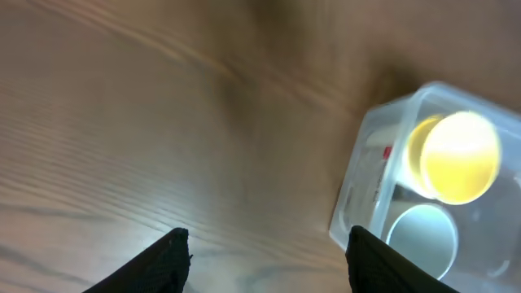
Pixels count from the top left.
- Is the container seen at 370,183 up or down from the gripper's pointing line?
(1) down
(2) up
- (1) down
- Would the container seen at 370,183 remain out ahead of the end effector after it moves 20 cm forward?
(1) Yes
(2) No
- (2) No
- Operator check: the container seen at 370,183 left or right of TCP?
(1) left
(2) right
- (2) right
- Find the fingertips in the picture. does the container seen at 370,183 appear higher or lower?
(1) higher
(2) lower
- (1) higher
